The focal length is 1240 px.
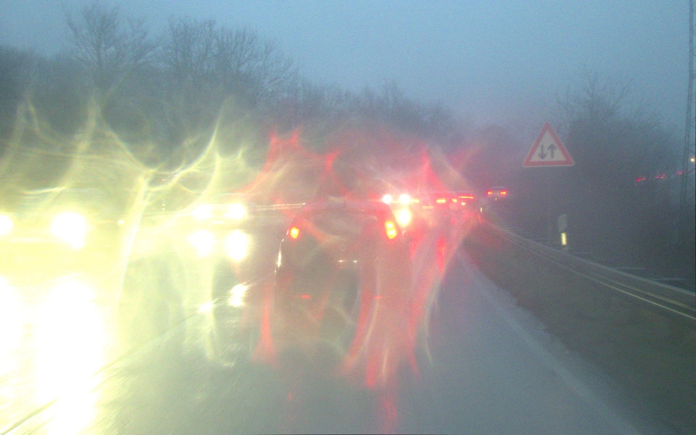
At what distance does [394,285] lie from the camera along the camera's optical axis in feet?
45.1

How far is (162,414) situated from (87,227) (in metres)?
18.4

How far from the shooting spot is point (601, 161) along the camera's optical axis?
65.4 ft

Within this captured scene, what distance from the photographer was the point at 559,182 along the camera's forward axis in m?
20.1

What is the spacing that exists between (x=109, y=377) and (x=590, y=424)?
1217cm

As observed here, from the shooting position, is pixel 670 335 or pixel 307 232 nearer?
pixel 670 335

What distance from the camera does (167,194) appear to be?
52.1 meters

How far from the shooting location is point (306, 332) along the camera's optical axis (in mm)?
13712

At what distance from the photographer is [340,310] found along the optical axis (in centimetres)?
1374

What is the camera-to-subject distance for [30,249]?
85.0 feet

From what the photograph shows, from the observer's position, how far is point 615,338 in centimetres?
1282

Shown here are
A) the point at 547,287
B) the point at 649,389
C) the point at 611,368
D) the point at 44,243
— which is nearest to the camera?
the point at 649,389

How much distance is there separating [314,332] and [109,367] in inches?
155

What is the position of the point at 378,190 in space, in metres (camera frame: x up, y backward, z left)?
(0.25, -13.86, -0.37)

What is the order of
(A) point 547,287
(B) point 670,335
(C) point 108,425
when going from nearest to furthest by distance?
(C) point 108,425
(B) point 670,335
(A) point 547,287

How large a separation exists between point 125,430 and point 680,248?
63.6ft

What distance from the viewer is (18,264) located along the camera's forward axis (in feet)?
84.2

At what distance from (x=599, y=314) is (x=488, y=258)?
218 inches

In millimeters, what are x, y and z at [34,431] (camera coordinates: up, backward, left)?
(-1366, -7803, 1953)

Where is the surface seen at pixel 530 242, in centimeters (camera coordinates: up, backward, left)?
(-47, -2015, -300)

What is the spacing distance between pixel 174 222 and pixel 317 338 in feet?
129

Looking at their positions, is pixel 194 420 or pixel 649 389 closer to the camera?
pixel 194 420
